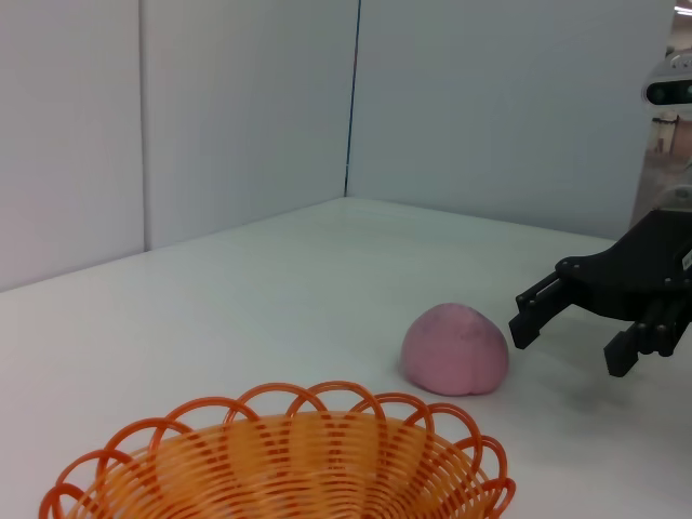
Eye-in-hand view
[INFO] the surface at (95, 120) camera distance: 54cm
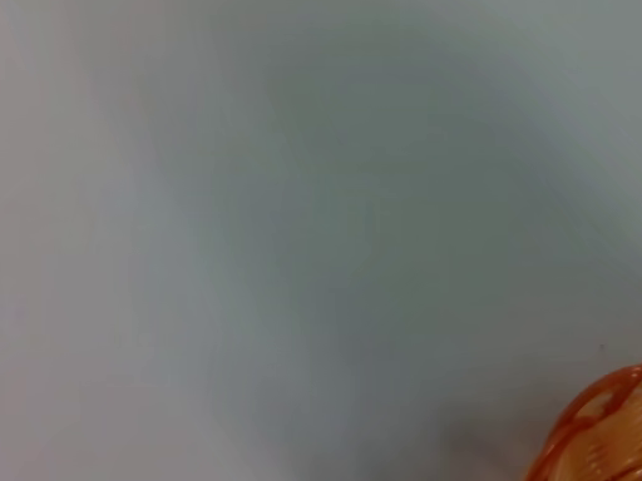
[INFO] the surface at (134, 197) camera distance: 23cm
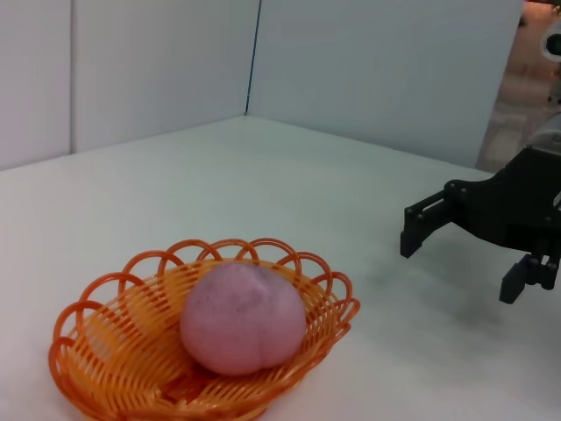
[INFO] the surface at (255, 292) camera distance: 27cm
